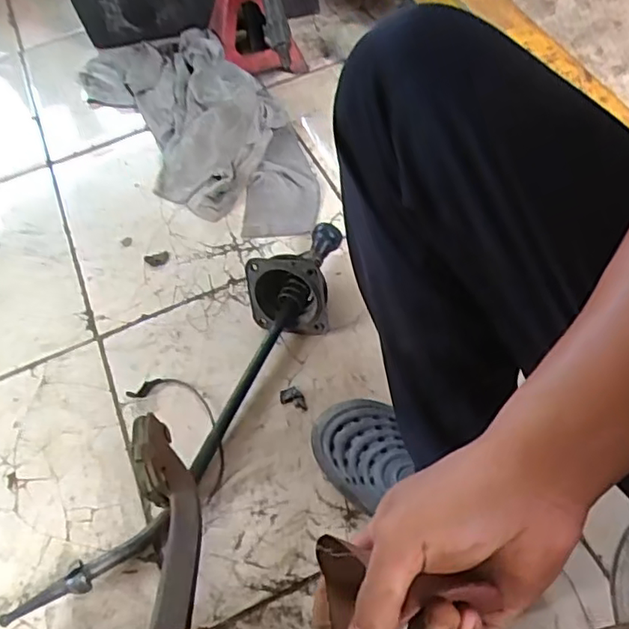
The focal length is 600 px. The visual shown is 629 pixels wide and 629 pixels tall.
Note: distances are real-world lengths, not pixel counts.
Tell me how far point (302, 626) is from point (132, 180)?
26.95 inches

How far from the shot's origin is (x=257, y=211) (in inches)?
34.66

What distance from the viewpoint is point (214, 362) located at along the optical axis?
2.492 ft

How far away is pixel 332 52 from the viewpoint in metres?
1.08

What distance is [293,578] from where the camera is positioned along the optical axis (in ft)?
2.00

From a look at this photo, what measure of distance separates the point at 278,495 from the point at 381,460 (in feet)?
0.43

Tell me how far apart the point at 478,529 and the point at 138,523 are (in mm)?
474

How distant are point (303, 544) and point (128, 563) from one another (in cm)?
18.3

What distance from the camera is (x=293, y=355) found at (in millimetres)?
754

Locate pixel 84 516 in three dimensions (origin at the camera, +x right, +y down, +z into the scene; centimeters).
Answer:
(-25.3, 22.2, 65.5)

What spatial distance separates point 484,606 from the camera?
30.2cm

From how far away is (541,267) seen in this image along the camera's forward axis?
1.315ft

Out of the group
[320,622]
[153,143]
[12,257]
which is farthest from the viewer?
[153,143]

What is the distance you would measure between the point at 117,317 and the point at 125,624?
14.88 inches

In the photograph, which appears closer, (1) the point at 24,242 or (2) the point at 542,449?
(2) the point at 542,449

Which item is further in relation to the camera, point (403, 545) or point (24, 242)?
point (24, 242)

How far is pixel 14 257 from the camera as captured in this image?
34.02 inches

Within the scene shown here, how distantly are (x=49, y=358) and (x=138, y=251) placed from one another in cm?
19.3

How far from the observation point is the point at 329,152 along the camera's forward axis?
37.54 inches

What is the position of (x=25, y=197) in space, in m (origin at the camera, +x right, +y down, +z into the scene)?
(-0.446, -0.181, 0.920)

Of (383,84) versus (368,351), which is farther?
(368,351)

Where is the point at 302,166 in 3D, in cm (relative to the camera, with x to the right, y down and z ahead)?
(-1.9, -23.2, 93.5)

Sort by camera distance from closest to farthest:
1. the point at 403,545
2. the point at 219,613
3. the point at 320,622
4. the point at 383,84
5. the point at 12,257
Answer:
1. the point at 403,545
2. the point at 320,622
3. the point at 383,84
4. the point at 219,613
5. the point at 12,257
